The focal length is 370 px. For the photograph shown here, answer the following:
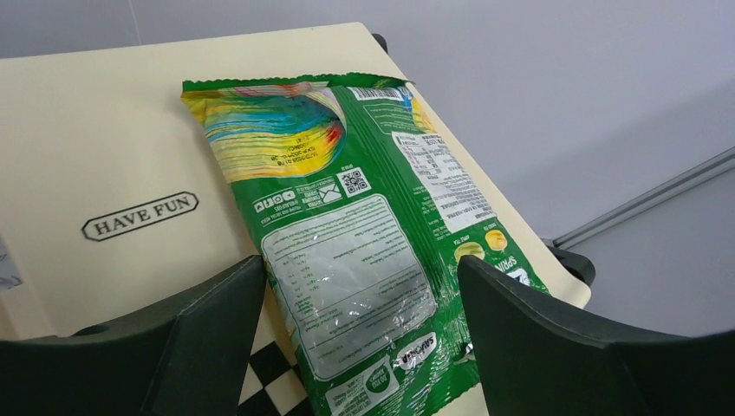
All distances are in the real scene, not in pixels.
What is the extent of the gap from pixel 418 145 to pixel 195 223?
0.11 m

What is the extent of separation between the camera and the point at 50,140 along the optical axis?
14.5 cm

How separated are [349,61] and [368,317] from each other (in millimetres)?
172

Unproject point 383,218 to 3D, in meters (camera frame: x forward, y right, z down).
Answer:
(0.162, 0.006, 0.003)

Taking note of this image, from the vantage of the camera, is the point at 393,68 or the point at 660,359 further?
the point at 393,68

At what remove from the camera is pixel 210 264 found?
0.15m

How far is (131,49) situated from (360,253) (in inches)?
6.00

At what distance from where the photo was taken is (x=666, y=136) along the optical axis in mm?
636

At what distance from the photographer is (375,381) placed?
5.35 inches

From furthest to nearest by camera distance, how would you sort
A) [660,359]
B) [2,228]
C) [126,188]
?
[126,188], [2,228], [660,359]

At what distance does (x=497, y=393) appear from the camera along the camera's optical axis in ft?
0.35

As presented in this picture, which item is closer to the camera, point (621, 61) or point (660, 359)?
point (660, 359)

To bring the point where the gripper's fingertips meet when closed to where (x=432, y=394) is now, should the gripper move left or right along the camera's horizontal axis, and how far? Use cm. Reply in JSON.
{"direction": "right", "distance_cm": 2.7}

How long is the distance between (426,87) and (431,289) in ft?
1.28

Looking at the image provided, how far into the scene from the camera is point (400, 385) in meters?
0.14

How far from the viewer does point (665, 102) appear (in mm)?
560

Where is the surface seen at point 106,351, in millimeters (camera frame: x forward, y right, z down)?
(57, -41, 22)

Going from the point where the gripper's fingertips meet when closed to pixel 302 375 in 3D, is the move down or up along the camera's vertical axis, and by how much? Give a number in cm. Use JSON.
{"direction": "down", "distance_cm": 4.1}

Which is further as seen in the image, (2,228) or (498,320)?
(2,228)

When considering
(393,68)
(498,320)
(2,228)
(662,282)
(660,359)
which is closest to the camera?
(660,359)

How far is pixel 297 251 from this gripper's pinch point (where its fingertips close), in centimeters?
2.6

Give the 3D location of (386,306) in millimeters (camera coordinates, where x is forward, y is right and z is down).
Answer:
(146, 7, 37)

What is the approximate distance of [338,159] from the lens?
0.17m

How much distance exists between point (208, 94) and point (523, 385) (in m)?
0.17

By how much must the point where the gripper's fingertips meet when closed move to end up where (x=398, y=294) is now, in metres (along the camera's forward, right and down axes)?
(0.000, 0.014, 0.014)

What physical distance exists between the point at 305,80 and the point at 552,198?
2.428 feet

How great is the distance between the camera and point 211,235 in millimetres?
154
